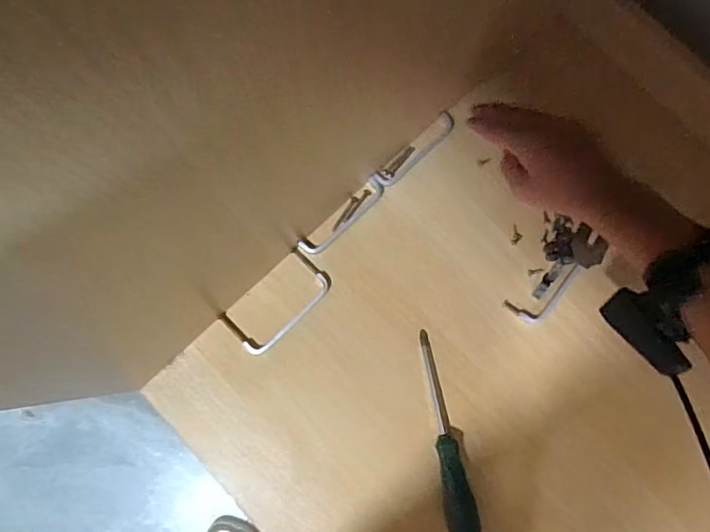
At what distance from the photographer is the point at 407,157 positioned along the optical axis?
560mm

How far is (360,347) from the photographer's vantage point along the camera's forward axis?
52.9cm

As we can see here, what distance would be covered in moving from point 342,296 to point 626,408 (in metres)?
0.29

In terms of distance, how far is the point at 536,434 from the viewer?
1.700ft

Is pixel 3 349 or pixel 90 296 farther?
pixel 90 296

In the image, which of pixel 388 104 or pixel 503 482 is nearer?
pixel 503 482

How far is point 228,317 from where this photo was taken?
53.3cm

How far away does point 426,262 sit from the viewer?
1.783 ft

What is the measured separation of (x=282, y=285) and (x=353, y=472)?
188 millimetres

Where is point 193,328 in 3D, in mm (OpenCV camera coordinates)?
(-161, 62, 548)

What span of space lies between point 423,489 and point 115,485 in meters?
0.94

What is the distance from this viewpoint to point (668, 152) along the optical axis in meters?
0.58

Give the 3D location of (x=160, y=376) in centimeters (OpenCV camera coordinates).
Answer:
(-18.6, 10.6, 52.7)

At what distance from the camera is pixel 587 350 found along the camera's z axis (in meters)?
0.53

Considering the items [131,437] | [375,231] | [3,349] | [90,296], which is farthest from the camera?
[131,437]

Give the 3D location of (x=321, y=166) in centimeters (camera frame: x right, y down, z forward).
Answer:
(-3.4, -10.1, 55.6)

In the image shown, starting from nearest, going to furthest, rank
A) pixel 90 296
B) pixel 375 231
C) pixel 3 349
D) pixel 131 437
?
pixel 3 349 → pixel 90 296 → pixel 375 231 → pixel 131 437

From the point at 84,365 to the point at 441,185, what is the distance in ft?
1.23

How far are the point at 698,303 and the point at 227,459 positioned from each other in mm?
408

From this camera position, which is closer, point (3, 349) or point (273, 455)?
point (3, 349)

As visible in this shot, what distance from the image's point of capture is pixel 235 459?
51.2cm

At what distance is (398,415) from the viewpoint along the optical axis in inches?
20.38

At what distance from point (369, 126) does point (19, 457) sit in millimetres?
1164
